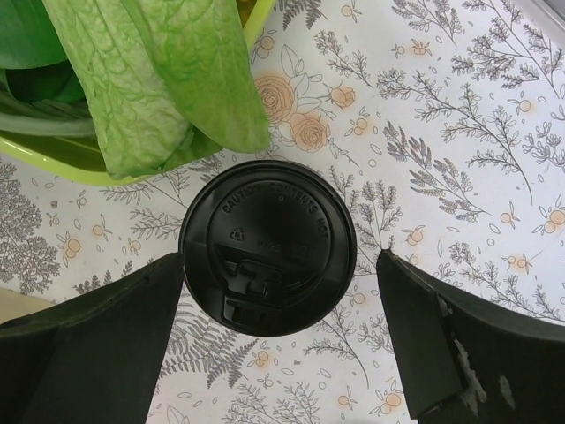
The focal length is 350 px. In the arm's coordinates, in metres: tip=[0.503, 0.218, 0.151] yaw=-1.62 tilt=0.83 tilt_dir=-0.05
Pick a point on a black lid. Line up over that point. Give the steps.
Black lid: at (269, 246)
Spot straight below the gripper: (280, 254)
Error right in the picture ≈ -0.005 m
Error up in the picture ≈ 0.004 m
Picture right, in the arm's axes = (cos(yaw), sin(yaw)) = (cos(-1.62), sin(-1.62)) = (-0.049, -0.999)
Picture up, in the arm's axes = (-sin(yaw), cos(yaw)) = (0.999, -0.049)
Move = error right × picture right + error up × picture up = -0.005 × (-0.049, -0.999) + 0.004 × (0.999, -0.049) = (0.004, 0.005) m
New position = tip + move = (0.503, 0.218) + (0.004, 0.005) = (0.507, 0.223) m
Distance to move = √(0.004² + 0.005²) = 0.006 m
Lined up before moving (within 0.02 m)? 0.006 < 0.02, so yes
